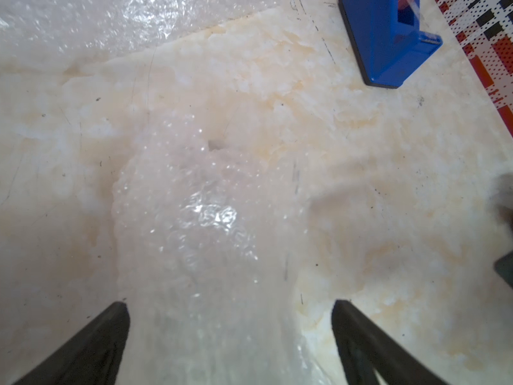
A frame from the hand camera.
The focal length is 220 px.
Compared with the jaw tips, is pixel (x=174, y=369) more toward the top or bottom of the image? bottom
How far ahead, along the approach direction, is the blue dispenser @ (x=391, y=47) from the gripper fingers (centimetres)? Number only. 24.8
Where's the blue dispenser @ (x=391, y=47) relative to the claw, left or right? right
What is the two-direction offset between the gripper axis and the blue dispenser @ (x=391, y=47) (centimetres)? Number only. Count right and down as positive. [20.0, -11.6]
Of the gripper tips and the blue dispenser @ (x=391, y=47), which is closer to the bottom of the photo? the gripper tips
